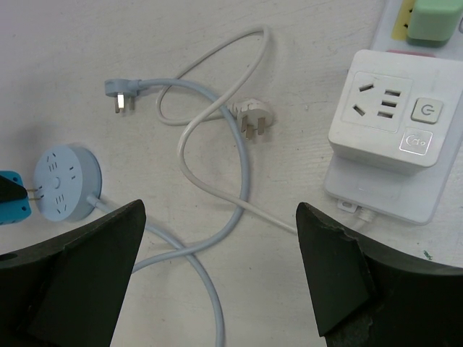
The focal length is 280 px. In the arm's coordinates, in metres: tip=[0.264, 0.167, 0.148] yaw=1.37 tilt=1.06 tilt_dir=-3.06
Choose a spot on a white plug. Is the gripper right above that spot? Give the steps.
White plug: at (253, 119)
Spot straight below the gripper: (287, 208)
Error right in the picture ≈ -0.026 m
Error up in the picture ≈ 0.083 m
Picture right, in the arm's axes = (cos(yaw), sin(yaw)) = (cos(1.37), sin(1.37)) = (0.199, 0.980)
Picture up, in the arm's axes = (-sin(yaw), cos(yaw)) = (-0.980, 0.199)
Move = error right * picture right + error up * picture up = -0.026 * (0.199, 0.980) + 0.083 * (-0.980, 0.199) = (-0.087, -0.009) m
New position = tip + move = (0.264, 0.167) + (-0.087, -0.009) = (0.177, 0.158) m
Length of the move = sqrt((-0.087)^2 + (-0.009)^2) = 0.087 m
Lined up (within 0.02 m)? 0.087 >= 0.02, so no
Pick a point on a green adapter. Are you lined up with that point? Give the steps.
Green adapter: at (432, 18)
Spot straight below the gripper: (287, 208)
Error right in the picture ≈ 0.110 m
Error up in the picture ≈ 0.117 m
Picture right, in the arm's axes = (cos(yaw), sin(yaw)) = (cos(1.37), sin(1.37)) = (0.199, 0.980)
Picture up, in the arm's axes = (-sin(yaw), cos(yaw)) = (-0.980, 0.199)
Move = error right * picture right + error up * picture up = 0.110 * (0.199, 0.980) + 0.117 * (-0.980, 0.199) = (-0.093, 0.131) m
New position = tip + move = (0.264, 0.167) + (-0.093, 0.131) = (0.171, 0.298) m
Length of the move = sqrt((-0.093)^2 + 0.131^2) = 0.161 m
Lined up (within 0.02 m)? 0.161 >= 0.02, so no
